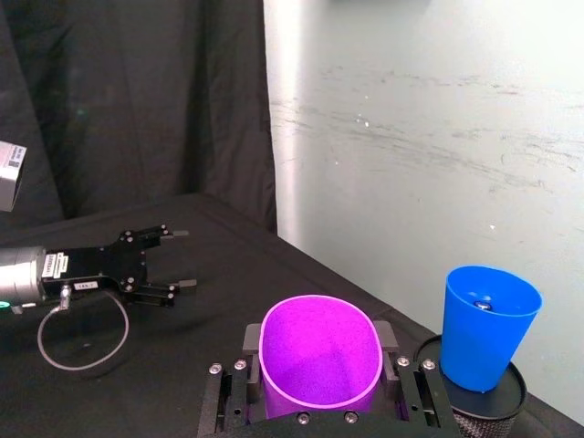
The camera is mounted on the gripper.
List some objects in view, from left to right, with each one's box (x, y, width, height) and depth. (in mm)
1. black mesh container: [414, 336, 113, 102], 256 mm
2. blue plastic cup: [441, 266, 101, 126], 272 mm

